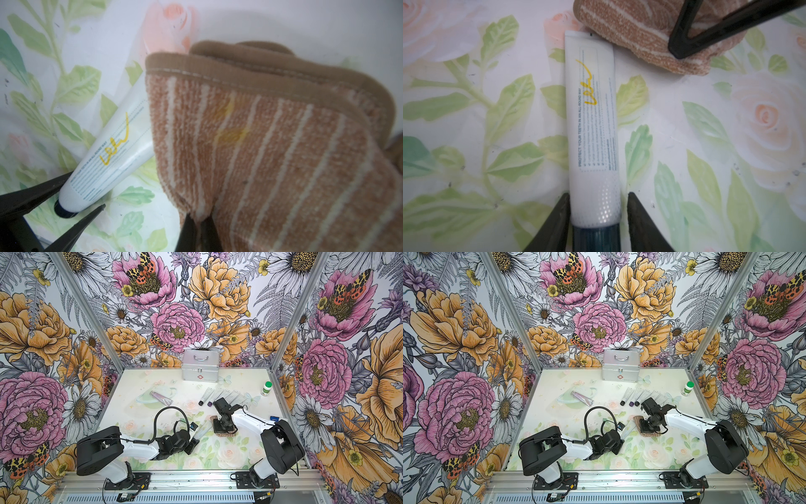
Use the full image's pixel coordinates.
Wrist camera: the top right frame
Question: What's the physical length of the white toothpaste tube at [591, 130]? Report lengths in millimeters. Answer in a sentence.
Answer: I'd guess 144 mm.

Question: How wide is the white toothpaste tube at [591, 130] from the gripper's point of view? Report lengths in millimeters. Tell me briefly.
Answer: Probably around 35 mm.

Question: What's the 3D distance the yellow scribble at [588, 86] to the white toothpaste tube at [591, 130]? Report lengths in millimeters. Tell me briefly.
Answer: roughly 35 mm

